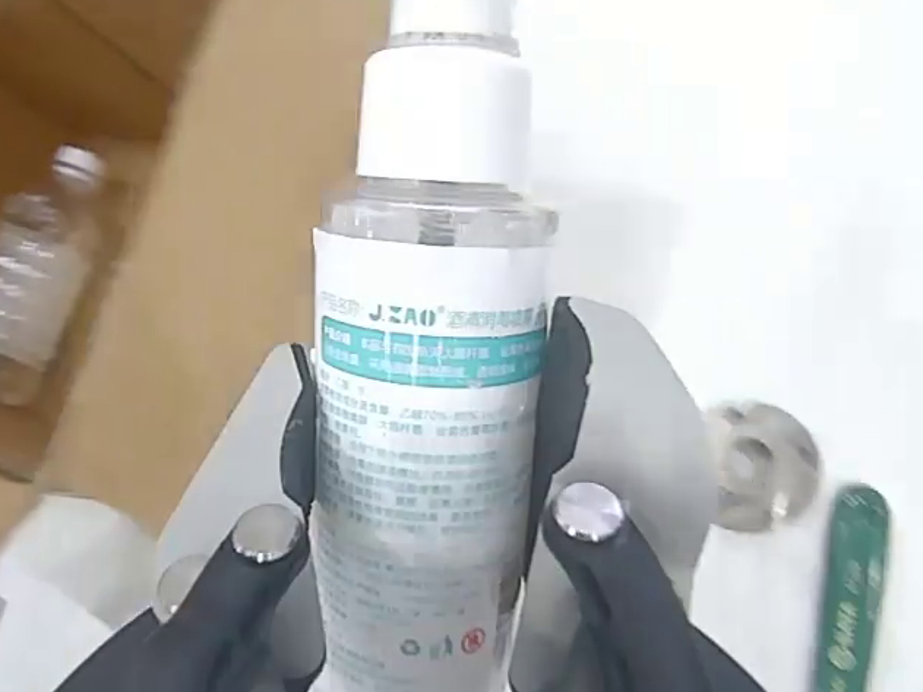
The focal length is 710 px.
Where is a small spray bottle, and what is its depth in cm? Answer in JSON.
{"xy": [432, 252], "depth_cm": 9.6}
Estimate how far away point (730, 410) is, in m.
0.307
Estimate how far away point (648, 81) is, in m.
0.364
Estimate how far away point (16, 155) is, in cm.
50.4
